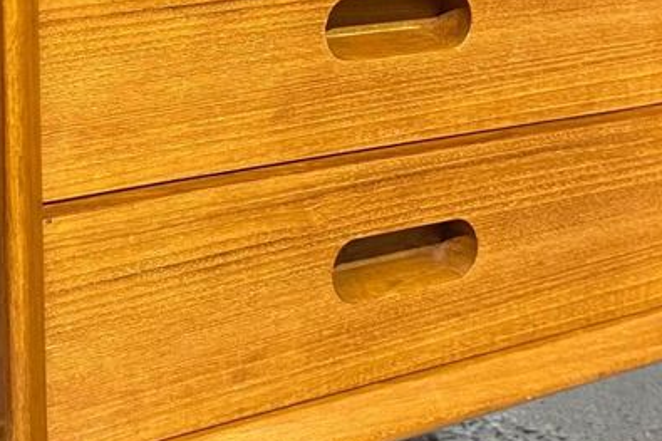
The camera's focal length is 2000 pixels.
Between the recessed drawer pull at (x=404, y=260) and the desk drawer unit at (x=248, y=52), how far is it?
19.1 cm
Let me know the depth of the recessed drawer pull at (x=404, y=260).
120.6 cm
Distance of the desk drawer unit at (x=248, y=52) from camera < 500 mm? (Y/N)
N
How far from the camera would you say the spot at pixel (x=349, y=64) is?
114.6 cm
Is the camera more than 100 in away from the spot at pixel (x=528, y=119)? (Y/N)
N
